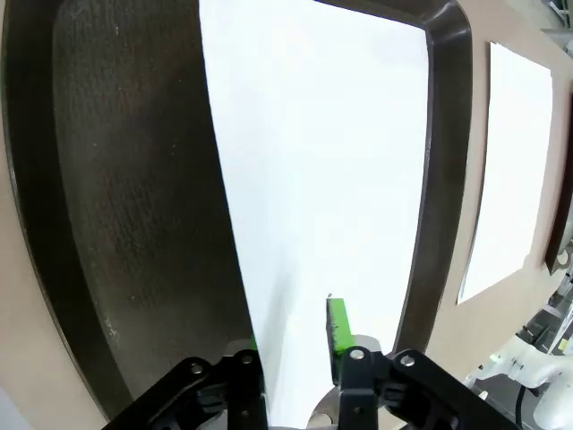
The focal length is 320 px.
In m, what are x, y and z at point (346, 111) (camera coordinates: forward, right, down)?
(0.189, 0.035, -0.072)

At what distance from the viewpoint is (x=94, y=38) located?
0.113 metres

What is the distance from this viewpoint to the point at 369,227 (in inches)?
9.12

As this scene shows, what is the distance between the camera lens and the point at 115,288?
160 millimetres

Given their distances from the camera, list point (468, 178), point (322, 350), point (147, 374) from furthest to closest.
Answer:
point (468, 178) > point (322, 350) > point (147, 374)

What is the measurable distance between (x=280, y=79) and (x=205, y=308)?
0.467ft

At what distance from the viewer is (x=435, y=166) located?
0.237 m

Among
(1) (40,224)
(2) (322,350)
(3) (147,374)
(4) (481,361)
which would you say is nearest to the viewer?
(1) (40,224)

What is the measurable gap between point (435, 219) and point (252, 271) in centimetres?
15.8

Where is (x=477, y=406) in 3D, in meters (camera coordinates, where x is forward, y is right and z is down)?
(0.074, 0.056, 0.053)

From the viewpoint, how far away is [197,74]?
14.4 cm

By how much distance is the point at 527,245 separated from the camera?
0.433 metres

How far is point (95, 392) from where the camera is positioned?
15.3 cm

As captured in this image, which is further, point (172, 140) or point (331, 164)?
point (331, 164)

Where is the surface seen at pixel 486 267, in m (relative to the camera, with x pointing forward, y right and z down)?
(0.366, 0.257, 0.051)

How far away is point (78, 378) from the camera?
0.167m

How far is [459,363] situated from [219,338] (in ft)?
1.434

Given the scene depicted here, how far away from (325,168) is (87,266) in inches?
5.92

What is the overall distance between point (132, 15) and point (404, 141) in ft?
0.629

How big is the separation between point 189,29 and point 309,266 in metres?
0.163

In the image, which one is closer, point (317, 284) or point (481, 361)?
point (317, 284)

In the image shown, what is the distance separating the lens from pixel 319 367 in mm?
264

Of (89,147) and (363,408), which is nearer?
(363,408)
